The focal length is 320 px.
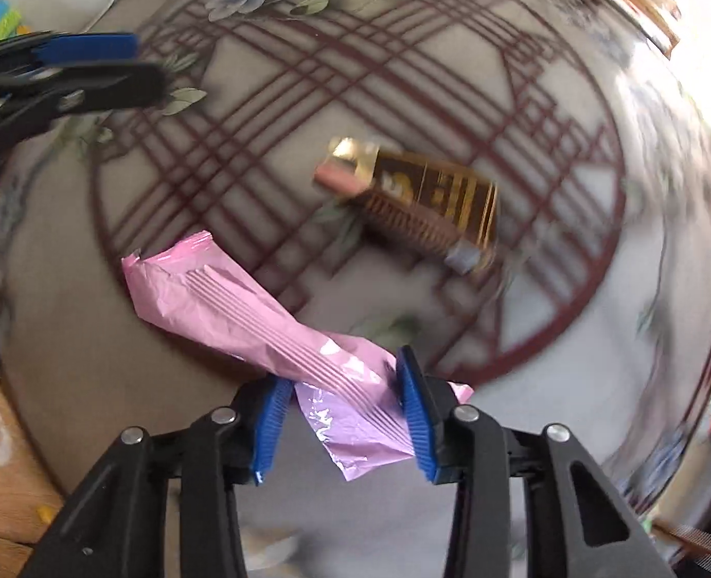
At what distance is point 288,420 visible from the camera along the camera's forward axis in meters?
0.148

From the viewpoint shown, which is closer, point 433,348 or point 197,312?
point 197,312

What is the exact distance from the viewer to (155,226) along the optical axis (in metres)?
0.160

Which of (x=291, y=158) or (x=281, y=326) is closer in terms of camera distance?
(x=281, y=326)

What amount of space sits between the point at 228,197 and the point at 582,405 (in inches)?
9.54

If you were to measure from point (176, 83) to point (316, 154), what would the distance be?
137mm

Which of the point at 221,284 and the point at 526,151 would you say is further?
the point at 526,151

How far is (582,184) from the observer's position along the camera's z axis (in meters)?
0.161

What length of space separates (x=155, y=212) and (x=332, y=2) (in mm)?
216

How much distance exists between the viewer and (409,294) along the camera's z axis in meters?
0.154

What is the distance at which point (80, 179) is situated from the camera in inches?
6.51

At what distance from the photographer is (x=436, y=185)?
143 mm

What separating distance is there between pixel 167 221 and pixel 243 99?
0.092 metres

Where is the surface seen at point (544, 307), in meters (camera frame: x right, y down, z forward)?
(0.105, 0.011, 0.153)

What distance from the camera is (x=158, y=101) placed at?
0.082m

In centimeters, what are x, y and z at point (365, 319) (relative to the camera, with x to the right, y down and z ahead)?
(0.5, 1.5, 15.3)

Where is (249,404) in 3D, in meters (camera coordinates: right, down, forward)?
(-0.031, 0.034, 0.085)

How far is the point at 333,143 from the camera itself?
0.164 m

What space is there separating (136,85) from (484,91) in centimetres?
19.8

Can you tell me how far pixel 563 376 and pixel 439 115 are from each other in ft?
0.557

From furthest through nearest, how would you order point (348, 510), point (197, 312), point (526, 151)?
point (526, 151) → point (348, 510) → point (197, 312)

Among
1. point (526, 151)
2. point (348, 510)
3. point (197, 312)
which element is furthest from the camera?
point (526, 151)

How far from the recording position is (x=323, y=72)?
0.170 m
